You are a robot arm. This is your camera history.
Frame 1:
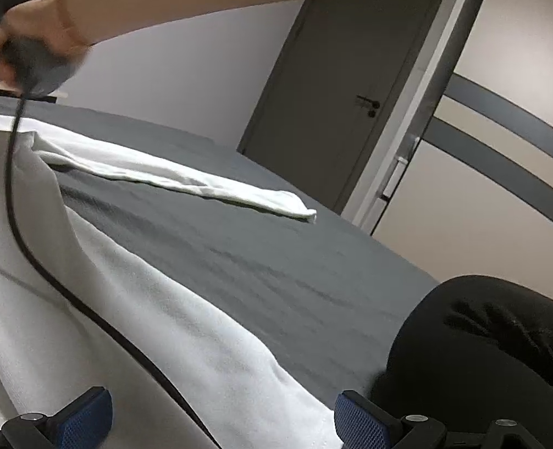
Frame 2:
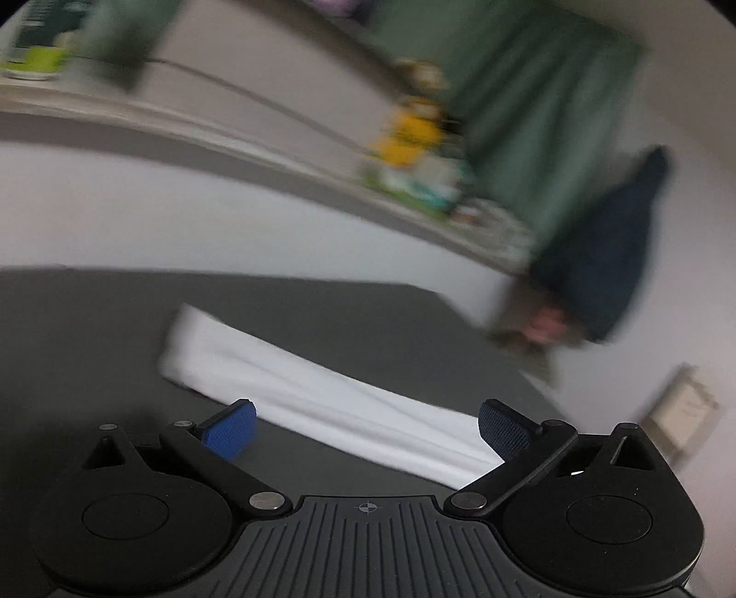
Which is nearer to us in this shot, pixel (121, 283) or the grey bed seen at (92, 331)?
The grey bed seen at (92, 331).
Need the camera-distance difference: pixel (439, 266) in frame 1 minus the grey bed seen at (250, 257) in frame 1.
About 7.2 feet.
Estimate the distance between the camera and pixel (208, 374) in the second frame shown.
About 0.8 feet.
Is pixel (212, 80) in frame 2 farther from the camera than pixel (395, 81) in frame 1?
No.
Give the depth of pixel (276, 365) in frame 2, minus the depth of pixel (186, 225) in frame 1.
-0.3 feet.
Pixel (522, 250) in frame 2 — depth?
About 4.8 feet.
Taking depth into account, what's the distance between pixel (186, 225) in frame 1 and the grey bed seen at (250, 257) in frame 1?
About 0.2 feet.
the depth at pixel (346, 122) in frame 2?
About 1.5 feet.
